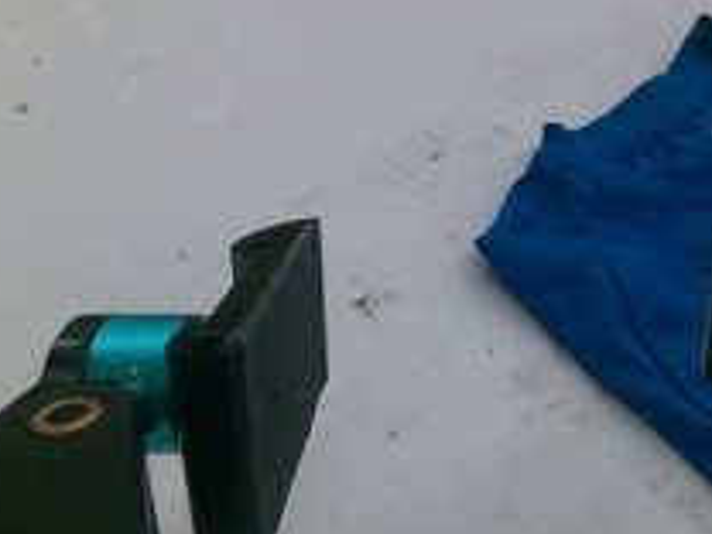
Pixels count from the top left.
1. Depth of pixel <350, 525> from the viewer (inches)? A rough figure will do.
about 7 inches
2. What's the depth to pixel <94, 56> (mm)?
about 312 millimetres
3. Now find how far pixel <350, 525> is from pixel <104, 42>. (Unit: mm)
about 235 millimetres
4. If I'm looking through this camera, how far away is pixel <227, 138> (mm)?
about 274 millimetres
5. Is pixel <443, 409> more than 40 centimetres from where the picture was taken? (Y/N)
N
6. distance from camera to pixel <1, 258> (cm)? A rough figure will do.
about 23 centimetres
